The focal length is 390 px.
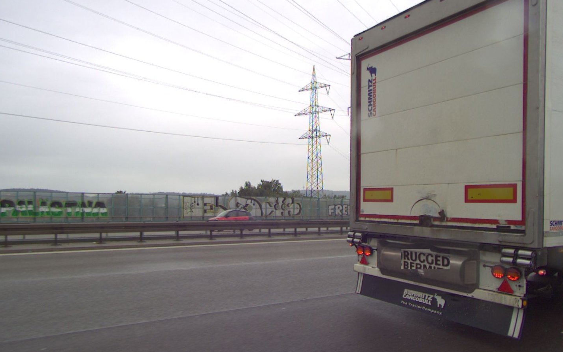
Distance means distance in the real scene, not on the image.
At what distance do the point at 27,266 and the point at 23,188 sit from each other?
81.6 feet

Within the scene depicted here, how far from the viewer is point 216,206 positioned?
36.6 metres

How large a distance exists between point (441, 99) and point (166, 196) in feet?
107

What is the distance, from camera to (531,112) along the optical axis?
158 inches

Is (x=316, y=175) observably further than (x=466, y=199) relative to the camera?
Yes

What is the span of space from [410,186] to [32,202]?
3147 centimetres

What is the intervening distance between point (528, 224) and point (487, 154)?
966 mm

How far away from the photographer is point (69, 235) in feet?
40.7

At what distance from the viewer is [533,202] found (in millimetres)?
3995

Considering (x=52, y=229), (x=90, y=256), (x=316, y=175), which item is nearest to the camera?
(x=316, y=175)

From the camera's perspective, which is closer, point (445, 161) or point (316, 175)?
point (445, 161)

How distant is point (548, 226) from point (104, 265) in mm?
7437

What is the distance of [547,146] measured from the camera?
4129 mm

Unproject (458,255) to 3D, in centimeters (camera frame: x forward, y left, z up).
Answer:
(356, -158, -69)

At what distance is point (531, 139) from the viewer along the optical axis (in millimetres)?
3955

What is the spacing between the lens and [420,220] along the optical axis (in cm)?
363

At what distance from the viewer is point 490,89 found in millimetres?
3564

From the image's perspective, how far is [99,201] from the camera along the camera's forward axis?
30683 mm

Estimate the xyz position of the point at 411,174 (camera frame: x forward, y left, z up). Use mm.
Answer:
(3739, -1204, 10)

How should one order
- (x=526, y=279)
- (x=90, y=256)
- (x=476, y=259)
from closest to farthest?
1. (x=476, y=259)
2. (x=526, y=279)
3. (x=90, y=256)

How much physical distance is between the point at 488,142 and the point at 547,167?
1041mm

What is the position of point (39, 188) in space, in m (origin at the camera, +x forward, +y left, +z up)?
(28.38, 18.39, -0.91)

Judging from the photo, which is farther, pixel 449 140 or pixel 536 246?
pixel 536 246
